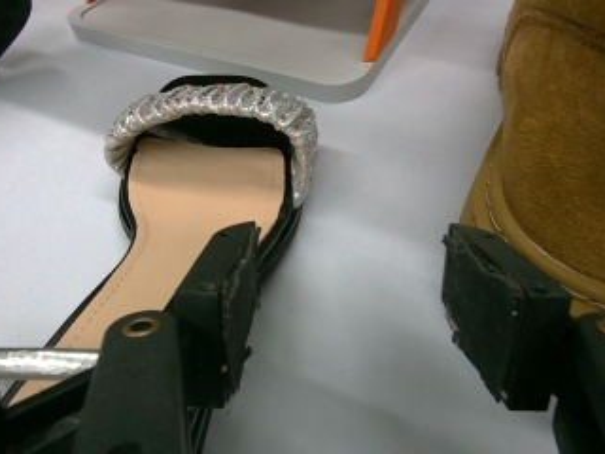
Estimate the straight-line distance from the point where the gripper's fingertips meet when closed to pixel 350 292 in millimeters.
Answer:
57

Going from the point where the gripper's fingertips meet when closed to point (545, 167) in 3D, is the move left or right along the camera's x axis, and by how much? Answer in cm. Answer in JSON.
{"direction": "right", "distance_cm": 5.1}

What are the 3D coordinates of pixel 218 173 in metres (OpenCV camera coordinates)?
(-0.038, -0.025, 0.189)

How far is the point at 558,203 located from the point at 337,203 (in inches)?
4.05

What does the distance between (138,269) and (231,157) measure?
0.268 feet

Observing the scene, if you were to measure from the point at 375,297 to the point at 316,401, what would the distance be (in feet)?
0.15

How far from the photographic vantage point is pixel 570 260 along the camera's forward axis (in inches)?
4.18

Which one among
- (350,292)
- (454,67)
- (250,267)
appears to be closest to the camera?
(250,267)

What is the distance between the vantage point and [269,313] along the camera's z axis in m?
0.16

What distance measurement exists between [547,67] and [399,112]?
13.1cm

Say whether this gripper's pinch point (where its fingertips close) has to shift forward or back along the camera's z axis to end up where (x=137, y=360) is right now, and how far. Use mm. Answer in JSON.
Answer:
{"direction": "back", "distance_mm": 51}

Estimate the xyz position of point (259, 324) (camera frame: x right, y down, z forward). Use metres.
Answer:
(-0.016, 0.038, 0.159)

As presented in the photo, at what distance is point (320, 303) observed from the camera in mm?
163

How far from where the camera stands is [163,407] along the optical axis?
0.171 feet

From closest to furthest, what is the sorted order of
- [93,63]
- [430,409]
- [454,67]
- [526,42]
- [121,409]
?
[121,409]
[526,42]
[430,409]
[454,67]
[93,63]

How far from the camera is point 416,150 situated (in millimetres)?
211

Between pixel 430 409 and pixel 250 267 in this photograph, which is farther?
pixel 430 409

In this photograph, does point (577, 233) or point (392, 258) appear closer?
point (577, 233)

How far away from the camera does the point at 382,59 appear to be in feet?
0.83

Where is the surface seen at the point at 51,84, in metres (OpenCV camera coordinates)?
(-0.165, -0.094, 0.275)

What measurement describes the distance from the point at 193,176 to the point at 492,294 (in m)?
0.14

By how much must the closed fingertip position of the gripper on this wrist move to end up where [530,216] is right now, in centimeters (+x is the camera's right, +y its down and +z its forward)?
(5.1, -0.9, 0.1)

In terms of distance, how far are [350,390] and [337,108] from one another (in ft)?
0.51

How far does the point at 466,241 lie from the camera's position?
0.09 meters

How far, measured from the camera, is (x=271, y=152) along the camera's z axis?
0.19 m

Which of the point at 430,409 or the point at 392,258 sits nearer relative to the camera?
the point at 430,409

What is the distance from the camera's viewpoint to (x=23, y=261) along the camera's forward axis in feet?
0.61
